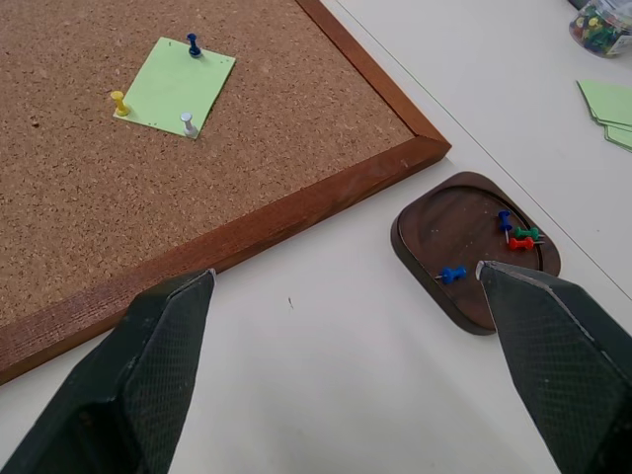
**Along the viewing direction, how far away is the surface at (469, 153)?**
27.8 cm

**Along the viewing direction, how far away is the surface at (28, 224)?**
18.7 cm

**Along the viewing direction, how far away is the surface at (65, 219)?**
19.1 cm

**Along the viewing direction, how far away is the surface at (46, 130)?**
21.1 cm

